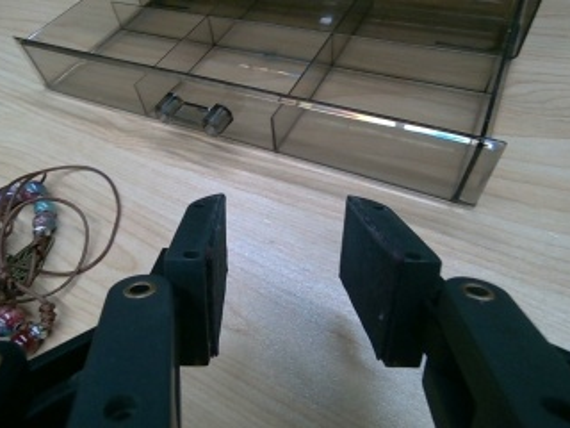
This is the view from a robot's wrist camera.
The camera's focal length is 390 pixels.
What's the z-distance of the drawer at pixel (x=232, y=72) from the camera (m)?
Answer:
0.208 m.
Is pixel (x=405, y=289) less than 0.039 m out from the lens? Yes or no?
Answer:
No
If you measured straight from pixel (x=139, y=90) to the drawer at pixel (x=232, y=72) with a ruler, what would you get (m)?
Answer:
My estimate is 0.055 m.
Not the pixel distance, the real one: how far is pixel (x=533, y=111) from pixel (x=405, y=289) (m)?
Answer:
Best guess: 0.143 m.
